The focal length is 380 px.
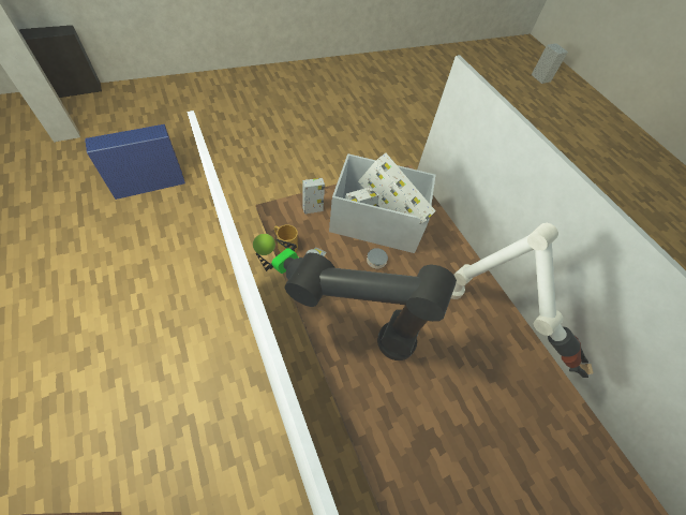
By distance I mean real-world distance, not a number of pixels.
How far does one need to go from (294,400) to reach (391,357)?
632mm

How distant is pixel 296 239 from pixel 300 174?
148.6 cm

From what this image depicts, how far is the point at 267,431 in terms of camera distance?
1.86 meters

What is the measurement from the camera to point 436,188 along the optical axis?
187.2cm

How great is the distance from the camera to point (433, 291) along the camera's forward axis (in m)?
0.99

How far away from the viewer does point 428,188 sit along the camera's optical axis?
1.63m

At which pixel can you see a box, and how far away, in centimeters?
[313,195], 158.7 centimeters

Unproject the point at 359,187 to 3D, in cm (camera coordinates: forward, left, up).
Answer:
(172.1, -7.6, 32.2)

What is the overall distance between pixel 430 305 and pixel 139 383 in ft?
5.50

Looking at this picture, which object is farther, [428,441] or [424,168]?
[424,168]

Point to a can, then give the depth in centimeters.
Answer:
(376, 258), 153.3 centimeters

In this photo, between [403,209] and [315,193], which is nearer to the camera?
[403,209]

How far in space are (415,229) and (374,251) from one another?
191 mm

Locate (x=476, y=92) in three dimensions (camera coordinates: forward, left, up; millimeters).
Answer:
(1442, -513, 633)

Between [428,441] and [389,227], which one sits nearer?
[428,441]

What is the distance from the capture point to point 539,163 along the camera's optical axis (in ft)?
4.18

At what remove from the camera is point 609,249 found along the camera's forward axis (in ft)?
3.73

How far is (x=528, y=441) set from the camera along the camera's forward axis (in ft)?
4.03

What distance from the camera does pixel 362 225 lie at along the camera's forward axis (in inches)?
60.66
